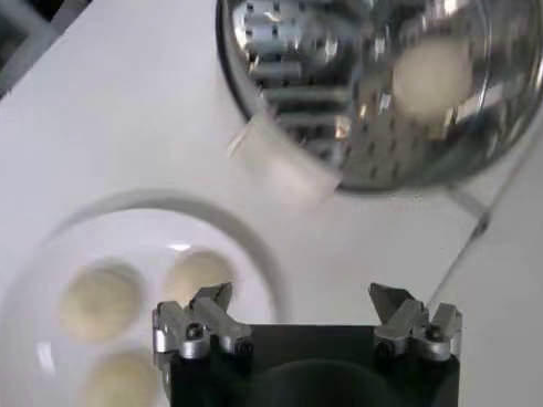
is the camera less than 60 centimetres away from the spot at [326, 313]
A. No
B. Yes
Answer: B
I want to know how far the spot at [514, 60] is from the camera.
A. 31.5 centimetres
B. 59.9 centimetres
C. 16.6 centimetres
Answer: A
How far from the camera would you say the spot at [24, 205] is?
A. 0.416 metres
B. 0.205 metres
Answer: A
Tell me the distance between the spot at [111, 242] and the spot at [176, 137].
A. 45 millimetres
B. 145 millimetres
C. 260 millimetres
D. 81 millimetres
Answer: B
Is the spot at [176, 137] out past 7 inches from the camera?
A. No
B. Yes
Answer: B
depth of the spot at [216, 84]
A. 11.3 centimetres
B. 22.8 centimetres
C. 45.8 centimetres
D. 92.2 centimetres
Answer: C
